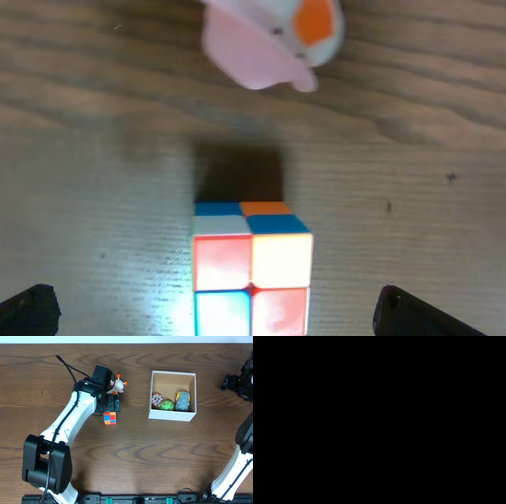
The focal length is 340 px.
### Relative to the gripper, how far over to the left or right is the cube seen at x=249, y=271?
right: 0.017 m

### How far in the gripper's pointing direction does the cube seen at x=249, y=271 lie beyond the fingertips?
approx. 0.038 m

